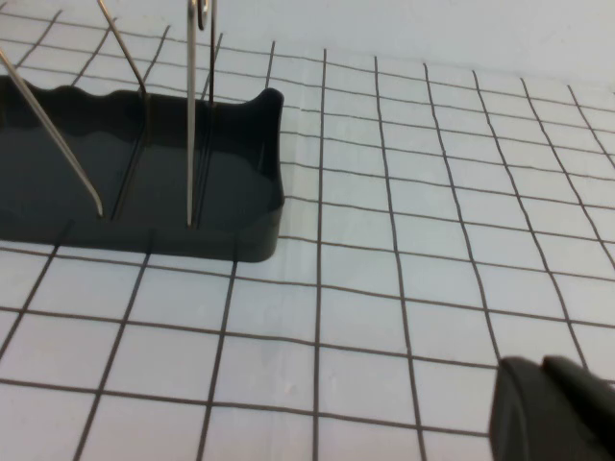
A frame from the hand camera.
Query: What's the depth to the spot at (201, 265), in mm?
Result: The spot at (201, 265) sits about 328 mm away.
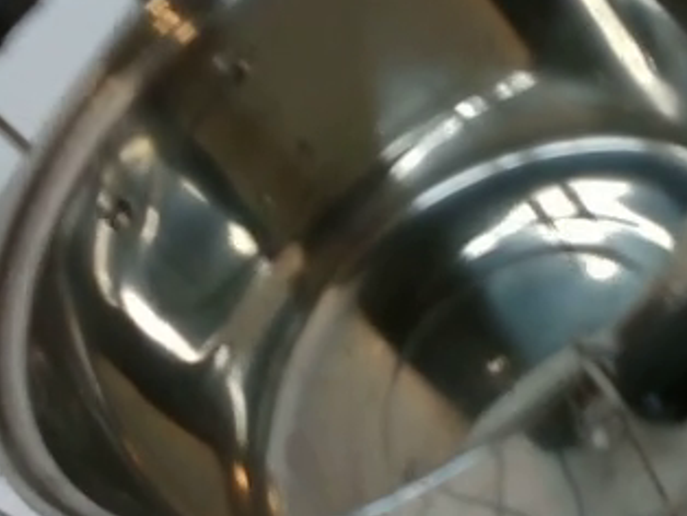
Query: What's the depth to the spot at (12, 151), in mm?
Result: The spot at (12, 151) sits about 713 mm away.
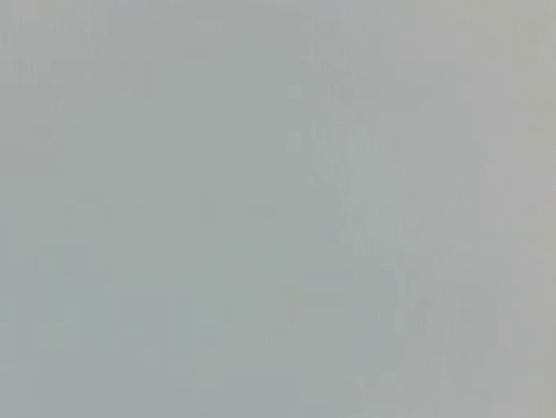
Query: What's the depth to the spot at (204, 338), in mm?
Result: The spot at (204, 338) sits about 573 mm away.
